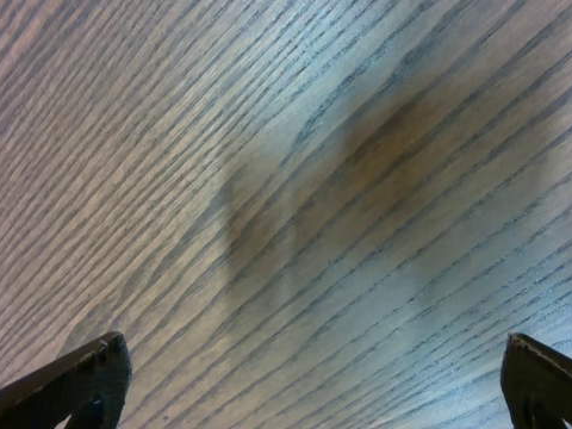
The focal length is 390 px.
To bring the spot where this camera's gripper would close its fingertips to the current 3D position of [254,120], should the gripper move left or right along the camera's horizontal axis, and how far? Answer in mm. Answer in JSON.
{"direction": "left", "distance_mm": 18}

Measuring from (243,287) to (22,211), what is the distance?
10.8 cm

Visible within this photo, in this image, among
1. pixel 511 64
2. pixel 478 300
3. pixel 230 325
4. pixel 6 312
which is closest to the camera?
pixel 511 64

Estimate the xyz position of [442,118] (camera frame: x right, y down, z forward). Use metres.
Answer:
(0.052, -0.032, 0.125)

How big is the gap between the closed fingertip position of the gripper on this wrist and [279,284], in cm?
6.5

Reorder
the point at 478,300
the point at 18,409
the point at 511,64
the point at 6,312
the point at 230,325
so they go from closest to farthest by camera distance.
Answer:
the point at 18,409
the point at 511,64
the point at 478,300
the point at 230,325
the point at 6,312

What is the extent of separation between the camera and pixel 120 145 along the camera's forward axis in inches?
6.28

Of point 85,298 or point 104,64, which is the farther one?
point 85,298

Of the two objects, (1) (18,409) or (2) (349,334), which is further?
(2) (349,334)

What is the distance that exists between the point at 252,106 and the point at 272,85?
0.011 meters

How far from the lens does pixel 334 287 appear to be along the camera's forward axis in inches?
6.03

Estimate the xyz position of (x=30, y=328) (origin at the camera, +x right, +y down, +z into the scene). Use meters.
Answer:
(-0.128, 0.057, 0.203)

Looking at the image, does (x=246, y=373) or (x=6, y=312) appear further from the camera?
(x=6, y=312)

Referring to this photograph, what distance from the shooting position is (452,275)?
0.139m

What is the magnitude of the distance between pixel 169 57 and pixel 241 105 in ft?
0.104

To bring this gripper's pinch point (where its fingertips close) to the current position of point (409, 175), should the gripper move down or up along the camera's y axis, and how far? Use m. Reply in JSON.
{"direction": "up", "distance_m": 0.048}

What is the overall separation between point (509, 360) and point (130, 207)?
0.147 meters

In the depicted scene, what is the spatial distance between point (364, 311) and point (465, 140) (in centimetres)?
7.5

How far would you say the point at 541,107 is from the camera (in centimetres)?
11.6

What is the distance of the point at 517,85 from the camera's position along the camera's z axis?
0.116m

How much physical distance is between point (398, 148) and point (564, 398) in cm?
8.6

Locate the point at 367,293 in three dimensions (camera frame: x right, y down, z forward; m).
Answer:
(0.032, 0.031, 0.150)

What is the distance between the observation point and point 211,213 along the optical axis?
158 millimetres

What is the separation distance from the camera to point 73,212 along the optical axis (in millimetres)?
175

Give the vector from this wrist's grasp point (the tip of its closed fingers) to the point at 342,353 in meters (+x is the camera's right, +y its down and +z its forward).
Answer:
(0.017, 0.024, 0.066)

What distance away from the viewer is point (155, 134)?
6.06 inches

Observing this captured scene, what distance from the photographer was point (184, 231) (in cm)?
16.3
